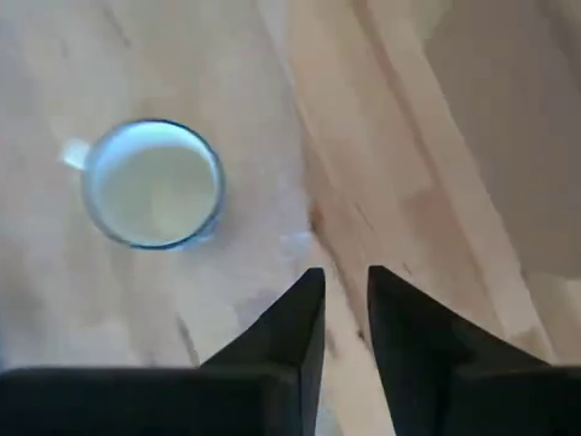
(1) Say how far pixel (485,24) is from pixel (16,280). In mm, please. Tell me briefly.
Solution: 497 mm
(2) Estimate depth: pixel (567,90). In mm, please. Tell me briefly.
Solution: Around 381 mm.
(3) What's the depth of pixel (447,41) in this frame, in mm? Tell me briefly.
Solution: Roughly 388 mm from the viewpoint.
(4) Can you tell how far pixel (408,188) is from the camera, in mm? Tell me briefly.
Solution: Roughly 364 mm.
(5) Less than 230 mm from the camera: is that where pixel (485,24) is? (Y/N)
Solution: N
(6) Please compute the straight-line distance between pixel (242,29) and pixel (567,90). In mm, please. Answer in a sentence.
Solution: I get 330 mm.
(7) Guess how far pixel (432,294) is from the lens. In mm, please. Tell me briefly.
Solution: Around 350 mm.
